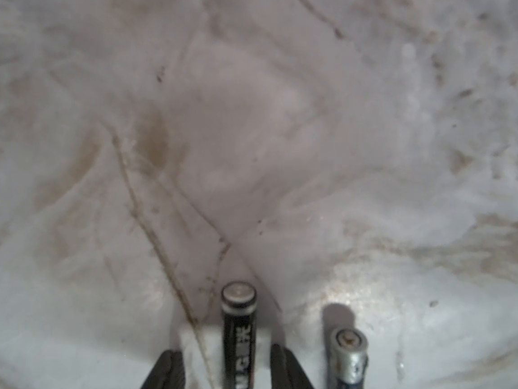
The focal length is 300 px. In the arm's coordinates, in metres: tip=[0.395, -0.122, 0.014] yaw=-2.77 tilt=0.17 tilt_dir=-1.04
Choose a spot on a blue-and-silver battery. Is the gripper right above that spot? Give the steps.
Blue-and-silver battery: pixel (347, 376)
Spot straight below the gripper: (229, 365)
Error right in the picture ≈ 0.035 m
Error up in the picture ≈ 0.004 m
Picture right, in the arm's axes = (cos(yaw), sin(yaw)) = (cos(-2.77), sin(-2.77)) = (-0.932, -0.363)
Picture up, in the arm's axes = (-sin(yaw), cos(yaw)) = (0.363, -0.932)
Move = error right × picture right + error up × picture up = 0.035 × (-0.932, -0.363) + 0.004 × (0.363, -0.932) = (-0.031, -0.016) m
Goal = tip + move = (0.395, -0.122) + (-0.031, -0.016) = (0.364, -0.138) m
Distance to move = √((-0.031)² + (-0.016)²) = 0.035 m
Lined up (within 0.02 m)? 0.035 ≥ 0.02, so no
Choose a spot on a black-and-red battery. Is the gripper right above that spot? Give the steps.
Black-and-red battery: pixel (236, 346)
Spot straight below the gripper: (229, 365)
Error right in the picture ≈ 0.002 m
Error up in the picture ≈ 0.014 m
Picture right, in the arm's axes = (cos(yaw), sin(yaw)) = (cos(-2.77), sin(-2.77)) = (-0.932, -0.363)
Picture up, in the arm's axes = (-sin(yaw), cos(yaw)) = (0.363, -0.932)
Move = error right × picture right + error up × picture up = 0.002 × (-0.932, -0.363) + 0.014 × (0.363, -0.932) = (0.003, -0.014) m
Goal = tip + move = (0.395, -0.122) + (0.003, -0.014) = (0.398, -0.136) m
Distance to move = √(0.003² + (-0.014)²) = 0.014 m
Lined up (within 0.02 m)? 0.014 < 0.02, so yes
